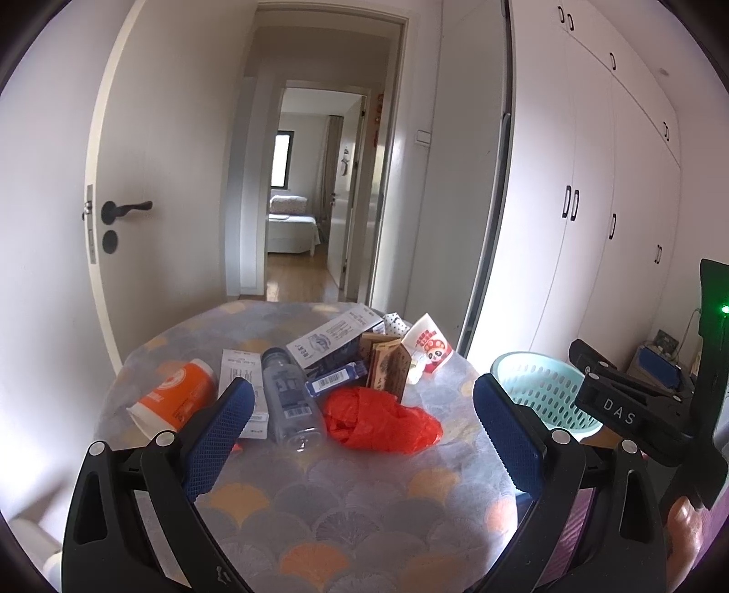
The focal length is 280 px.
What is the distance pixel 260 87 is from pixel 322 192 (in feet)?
9.77

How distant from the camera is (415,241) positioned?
4.412 feet

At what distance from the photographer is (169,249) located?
69.9 cm

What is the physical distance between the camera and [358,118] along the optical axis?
2283 mm

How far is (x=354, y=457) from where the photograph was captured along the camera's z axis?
0.27 m

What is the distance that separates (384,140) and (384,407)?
4.245 ft

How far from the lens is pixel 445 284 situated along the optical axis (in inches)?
41.63

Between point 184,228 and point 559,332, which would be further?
point 559,332

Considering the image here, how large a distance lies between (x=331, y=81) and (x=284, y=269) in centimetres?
218.6

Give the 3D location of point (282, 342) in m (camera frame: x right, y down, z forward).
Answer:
(-0.136, 0.069, 0.452)

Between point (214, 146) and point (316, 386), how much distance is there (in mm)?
1076

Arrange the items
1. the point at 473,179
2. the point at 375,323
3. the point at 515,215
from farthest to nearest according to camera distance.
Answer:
the point at 473,179 → the point at 515,215 → the point at 375,323

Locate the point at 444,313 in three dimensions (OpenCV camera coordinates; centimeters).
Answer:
(31.1, 4.9, 105.4)

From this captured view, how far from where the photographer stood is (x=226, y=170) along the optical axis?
1.11 metres

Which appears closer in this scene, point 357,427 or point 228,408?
point 228,408

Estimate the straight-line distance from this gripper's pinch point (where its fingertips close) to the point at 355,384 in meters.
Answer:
0.19

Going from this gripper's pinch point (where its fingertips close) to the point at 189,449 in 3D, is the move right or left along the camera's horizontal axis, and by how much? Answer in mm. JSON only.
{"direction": "left", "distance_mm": 51}

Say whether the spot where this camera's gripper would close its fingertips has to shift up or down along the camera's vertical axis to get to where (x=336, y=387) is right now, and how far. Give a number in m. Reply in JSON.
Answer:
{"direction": "down", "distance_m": 0.058}

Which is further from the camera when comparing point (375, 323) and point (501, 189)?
point (501, 189)

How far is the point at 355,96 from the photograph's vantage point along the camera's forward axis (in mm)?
2893

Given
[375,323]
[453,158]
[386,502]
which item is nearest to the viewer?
[386,502]

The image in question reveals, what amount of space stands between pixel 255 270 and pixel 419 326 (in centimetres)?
231.0

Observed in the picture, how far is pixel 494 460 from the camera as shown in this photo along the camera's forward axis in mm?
266

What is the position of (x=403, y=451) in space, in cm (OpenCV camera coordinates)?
(4.2, 16.1, 26.8)

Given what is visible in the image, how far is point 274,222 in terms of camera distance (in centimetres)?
362.3

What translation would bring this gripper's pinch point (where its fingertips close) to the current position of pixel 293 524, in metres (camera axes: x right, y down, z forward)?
(-0.062, 0.164, 0.054)

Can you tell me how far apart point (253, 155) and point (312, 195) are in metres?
3.10
